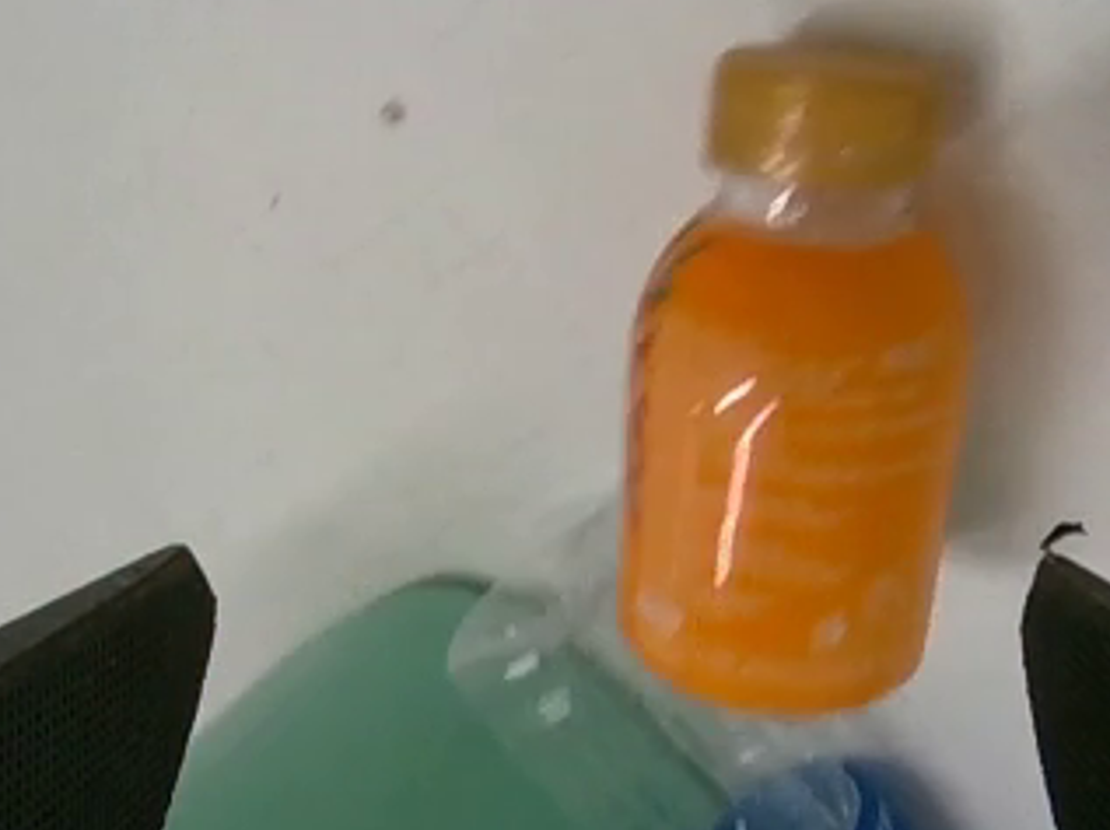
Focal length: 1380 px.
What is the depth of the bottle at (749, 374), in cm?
24.2
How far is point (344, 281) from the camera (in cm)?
36.2
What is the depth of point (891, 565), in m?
0.237
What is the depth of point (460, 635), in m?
0.376
